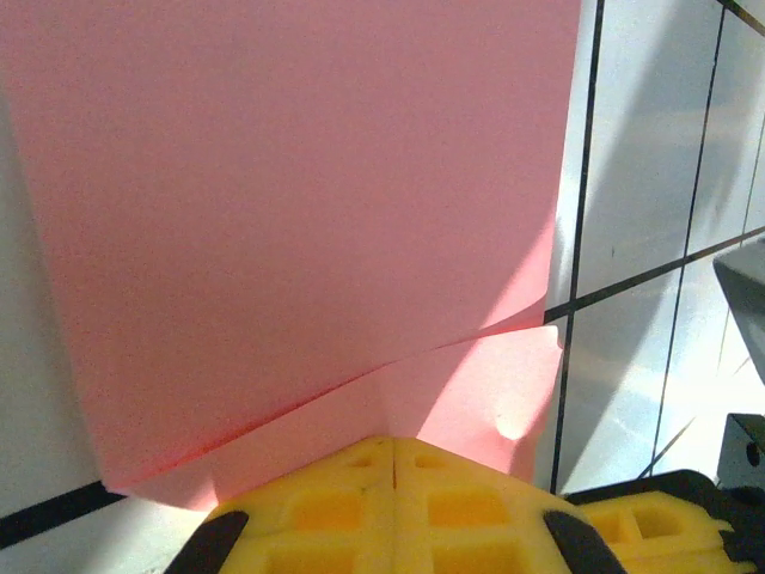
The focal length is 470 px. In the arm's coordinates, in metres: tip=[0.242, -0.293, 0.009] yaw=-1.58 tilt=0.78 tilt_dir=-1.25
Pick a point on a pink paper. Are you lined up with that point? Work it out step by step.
Pink paper: pixel (293, 196)
Spot straight below the gripper: (383, 459)
Error right in the image ≈ -0.018 m
Error up in the image ≈ 0.052 m
Image right, in the arm's axes = (cos(yaw), sin(yaw)) = (cos(-1.58), sin(-1.58)) = (-0.009, -1.000)
Image up, in the arm's axes = (-sin(yaw), cos(yaw)) = (1.000, -0.009)
Move = error right × image right + error up × image up = -0.018 × (-0.009, -1.000) + 0.052 × (1.000, -0.009) = (0.052, 0.018) m
Target = tip + move = (0.242, -0.293) + (0.052, 0.018) = (0.294, -0.275) m
Length of the move = √(0.052² + 0.018²) = 0.055 m
Lined up (within 0.02 m)? 0.055 ≥ 0.02, so no
